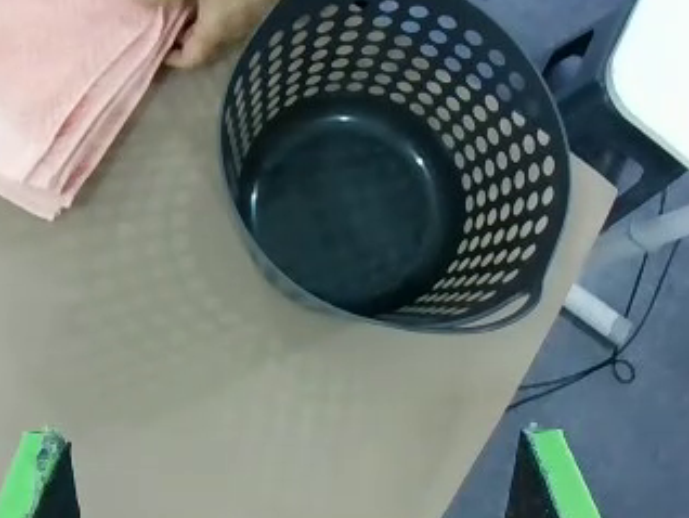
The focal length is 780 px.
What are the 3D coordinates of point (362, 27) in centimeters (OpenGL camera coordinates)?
(1.6, 17.5, -57.7)

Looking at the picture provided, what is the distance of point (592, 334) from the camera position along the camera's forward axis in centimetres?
172.5

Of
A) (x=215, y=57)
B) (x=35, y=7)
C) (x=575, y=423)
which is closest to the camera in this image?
(x=35, y=7)

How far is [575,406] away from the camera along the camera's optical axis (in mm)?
1696

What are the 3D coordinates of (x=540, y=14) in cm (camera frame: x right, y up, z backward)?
(49.8, 60.5, -185.7)

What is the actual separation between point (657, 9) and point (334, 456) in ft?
1.994

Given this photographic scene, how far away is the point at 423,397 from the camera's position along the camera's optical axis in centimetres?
69.6

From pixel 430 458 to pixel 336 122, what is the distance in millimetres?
317

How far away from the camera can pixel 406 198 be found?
0.718 m

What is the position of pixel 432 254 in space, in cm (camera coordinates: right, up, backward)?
(8.0, 0.4, -71.0)

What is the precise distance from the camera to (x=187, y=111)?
69.3cm

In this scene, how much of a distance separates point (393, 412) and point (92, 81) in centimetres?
39.0

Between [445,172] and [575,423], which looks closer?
[445,172]

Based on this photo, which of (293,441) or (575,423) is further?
(575,423)

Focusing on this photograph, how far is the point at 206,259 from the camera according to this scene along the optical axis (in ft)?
2.220

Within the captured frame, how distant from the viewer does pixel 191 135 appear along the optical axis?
0.691 metres

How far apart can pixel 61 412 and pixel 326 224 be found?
0.285 meters

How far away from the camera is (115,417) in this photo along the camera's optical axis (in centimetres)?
64.0

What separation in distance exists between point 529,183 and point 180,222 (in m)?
0.300

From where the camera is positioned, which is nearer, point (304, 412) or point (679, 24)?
point (304, 412)

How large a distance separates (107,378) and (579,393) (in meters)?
1.305

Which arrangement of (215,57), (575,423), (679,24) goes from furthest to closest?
(575,423), (679,24), (215,57)

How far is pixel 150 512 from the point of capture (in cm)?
63.3
